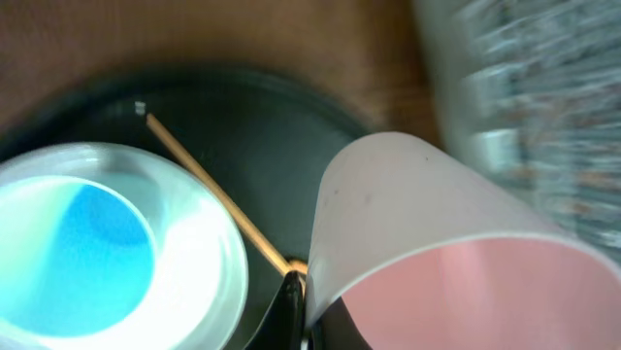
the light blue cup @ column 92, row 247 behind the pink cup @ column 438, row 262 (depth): 6.8 cm.
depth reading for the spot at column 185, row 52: 20.0 cm.
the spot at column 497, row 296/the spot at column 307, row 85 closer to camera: The spot at column 497, row 296.
